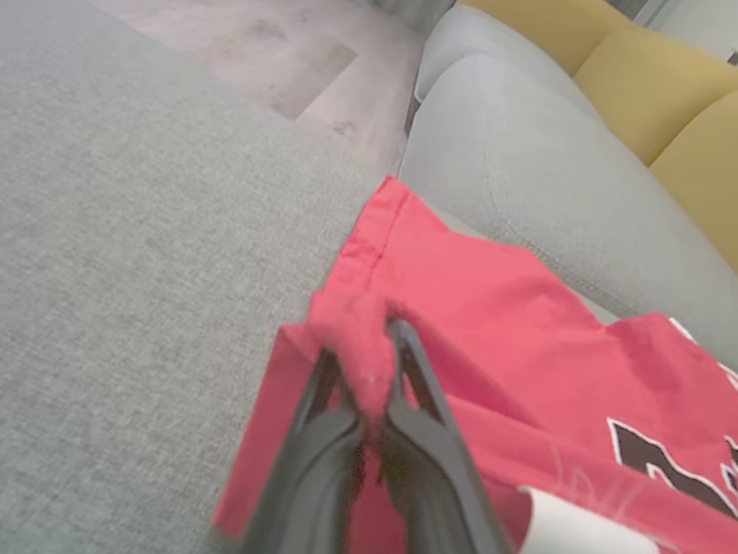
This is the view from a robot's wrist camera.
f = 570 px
How far is pixel x=187, y=491 from me, looking through this camera? Tell me briefly.
Somewhere near 137 mm.
Say which is nearer to the lens: pixel x=224, y=51 or pixel x=134, y=219. Answer in a sentence.
That would be pixel x=134, y=219.
What is the direct line distance between pixel x=674, y=25 and pixel x=187, y=491? Tell me briefly.
Close to 3208 mm.
Compare pixel x=722, y=216 with pixel x=439, y=274: which one is closer to the camera? Answer in a sentence.
It's pixel x=439, y=274.
From pixel x=439, y=274, how far is pixel x=134, y=219? Tell me briefly.
Around 146 mm, point to point.
Estimate how far from the lens pixel x=234, y=181 is. Tell me briefly.
Around 257 mm.
From this vantage point, how far off is pixel x=674, y=25? Answer in a sentence.
I'd estimate 2688 mm.
Determine the distance from pixel x=234, y=181 to pixel x=224, y=51. Tell me briefly.
1376 mm or so.
